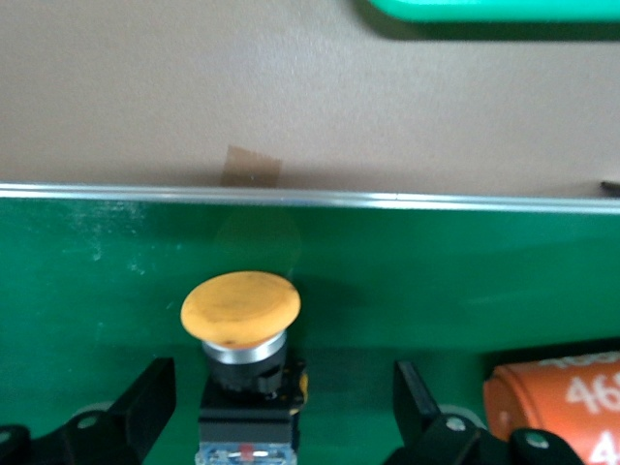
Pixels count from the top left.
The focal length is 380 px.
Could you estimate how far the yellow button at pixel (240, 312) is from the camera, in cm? About 13.2 cm
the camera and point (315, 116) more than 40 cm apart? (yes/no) No
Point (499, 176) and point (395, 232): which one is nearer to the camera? Point (395, 232)
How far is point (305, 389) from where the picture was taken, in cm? About 14.7 cm
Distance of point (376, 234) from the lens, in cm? About 13.5 cm
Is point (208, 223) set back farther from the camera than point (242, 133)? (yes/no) No
